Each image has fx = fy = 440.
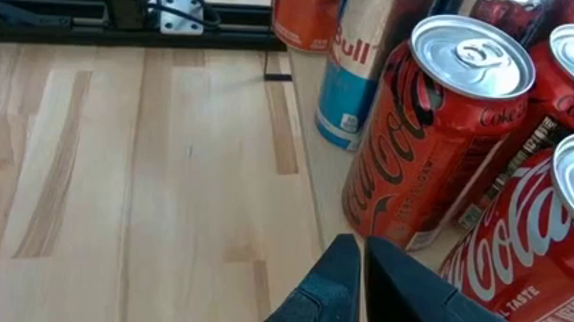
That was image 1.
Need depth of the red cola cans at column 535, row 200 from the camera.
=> Approx. 5.7 inches.
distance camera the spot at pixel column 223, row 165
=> Approx. 18.4 inches.
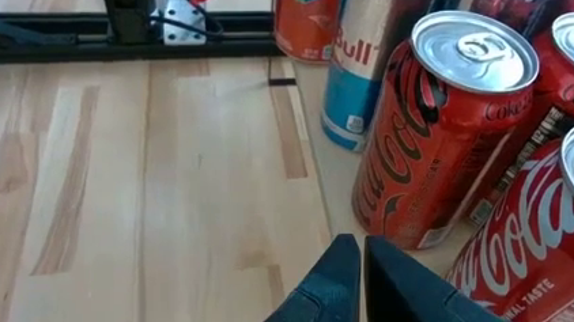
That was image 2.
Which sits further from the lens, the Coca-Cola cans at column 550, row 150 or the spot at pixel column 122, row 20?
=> The spot at pixel column 122, row 20.
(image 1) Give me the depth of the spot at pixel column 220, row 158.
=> Approx. 18.5 inches.
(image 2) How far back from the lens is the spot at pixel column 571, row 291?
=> Approx. 5.6 inches.
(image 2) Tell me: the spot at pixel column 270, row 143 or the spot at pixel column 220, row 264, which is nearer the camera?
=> The spot at pixel column 220, row 264.
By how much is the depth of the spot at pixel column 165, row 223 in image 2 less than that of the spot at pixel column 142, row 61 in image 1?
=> 5.0 inches.
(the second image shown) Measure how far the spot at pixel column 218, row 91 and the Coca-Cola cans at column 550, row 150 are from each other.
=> Approx. 17.2 inches.
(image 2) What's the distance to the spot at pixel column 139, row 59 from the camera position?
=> Approx. 22.4 inches.
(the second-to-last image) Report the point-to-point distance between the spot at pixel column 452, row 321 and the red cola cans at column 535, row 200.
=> Approx. 4.1 inches.
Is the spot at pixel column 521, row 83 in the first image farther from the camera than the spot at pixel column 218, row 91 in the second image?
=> No.
